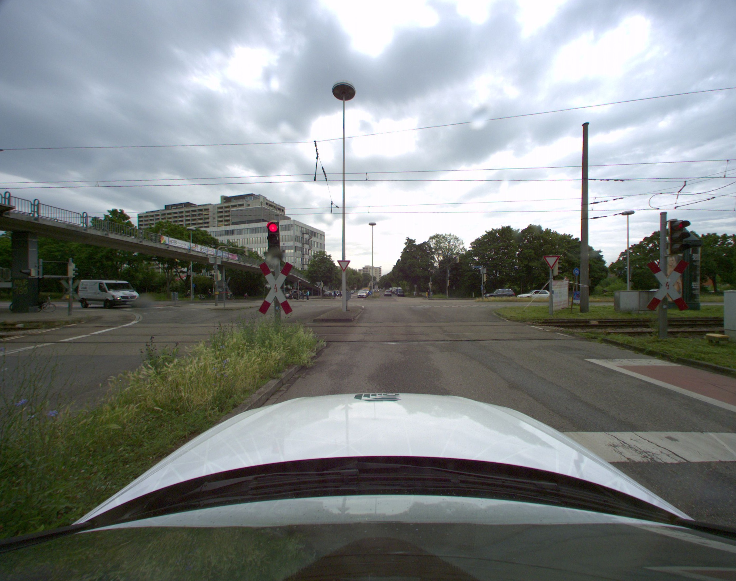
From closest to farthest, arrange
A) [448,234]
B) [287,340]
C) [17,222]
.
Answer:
[287,340] → [17,222] → [448,234]

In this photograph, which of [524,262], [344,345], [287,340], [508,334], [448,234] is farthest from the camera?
[448,234]

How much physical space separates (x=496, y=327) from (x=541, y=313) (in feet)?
20.5

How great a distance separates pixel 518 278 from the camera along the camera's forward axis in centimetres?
5095

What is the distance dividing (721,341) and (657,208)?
28.5ft

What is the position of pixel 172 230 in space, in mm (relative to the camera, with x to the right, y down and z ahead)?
(-35252, -10158, 48445)

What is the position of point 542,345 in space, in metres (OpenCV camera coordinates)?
(4.54, 1.50, 7.37)

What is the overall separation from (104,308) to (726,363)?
1297 inches

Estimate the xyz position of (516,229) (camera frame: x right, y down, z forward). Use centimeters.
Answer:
(2719, -1120, 5221)

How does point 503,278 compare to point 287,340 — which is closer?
point 287,340

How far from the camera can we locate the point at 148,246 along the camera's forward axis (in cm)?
2468

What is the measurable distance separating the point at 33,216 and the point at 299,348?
1071 inches

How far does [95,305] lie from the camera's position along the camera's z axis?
22771 mm

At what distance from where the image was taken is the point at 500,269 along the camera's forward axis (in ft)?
167

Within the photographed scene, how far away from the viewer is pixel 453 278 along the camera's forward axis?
198ft

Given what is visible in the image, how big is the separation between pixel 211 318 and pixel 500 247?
49935mm

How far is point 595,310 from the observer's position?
16.4 m

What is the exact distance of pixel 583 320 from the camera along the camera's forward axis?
13.6 metres

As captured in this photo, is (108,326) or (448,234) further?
(448,234)

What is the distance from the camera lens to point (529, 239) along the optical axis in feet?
171

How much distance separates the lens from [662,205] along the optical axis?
43.2 feet

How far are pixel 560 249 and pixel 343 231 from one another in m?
50.2
